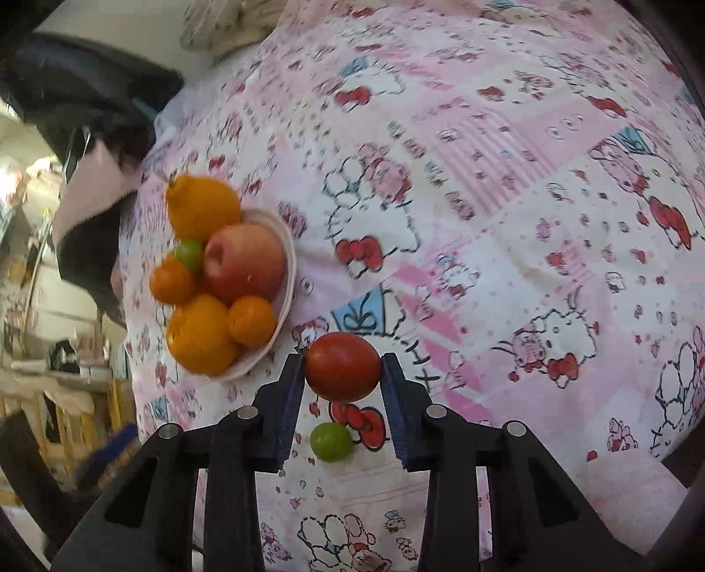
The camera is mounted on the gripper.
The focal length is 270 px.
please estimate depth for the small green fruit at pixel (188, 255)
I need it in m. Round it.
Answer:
0.24
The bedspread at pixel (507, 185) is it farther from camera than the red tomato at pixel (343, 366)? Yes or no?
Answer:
Yes
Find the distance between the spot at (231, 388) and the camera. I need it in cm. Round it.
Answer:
26
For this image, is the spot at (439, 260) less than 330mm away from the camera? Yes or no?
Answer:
Yes
